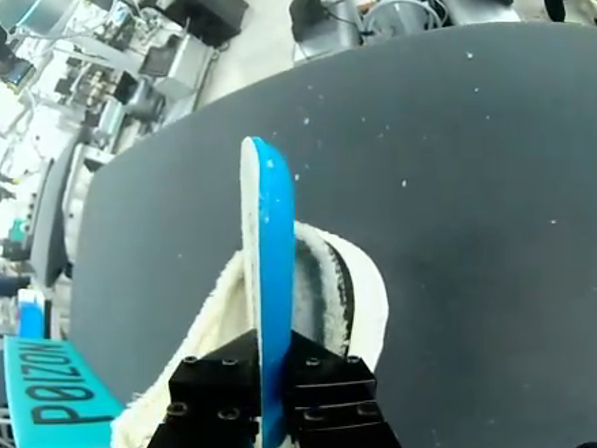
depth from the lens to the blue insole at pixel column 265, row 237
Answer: Depth: 8.7 centimeters.
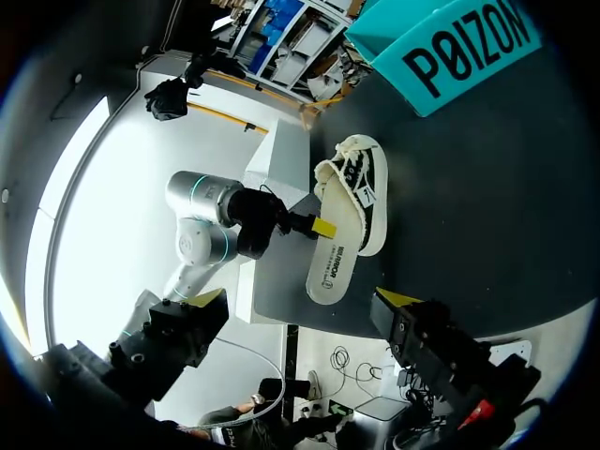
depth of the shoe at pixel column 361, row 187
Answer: Depth: 31.5 centimeters.
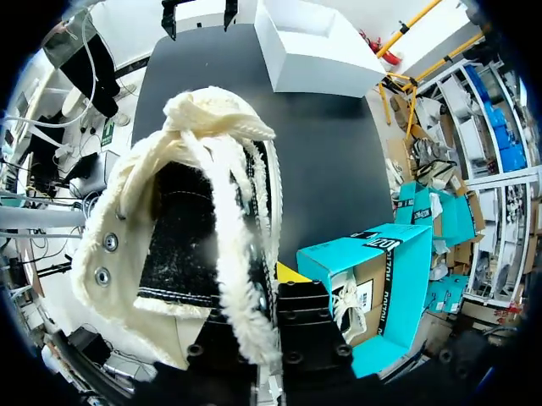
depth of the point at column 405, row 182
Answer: Depth: 128.0 centimeters.
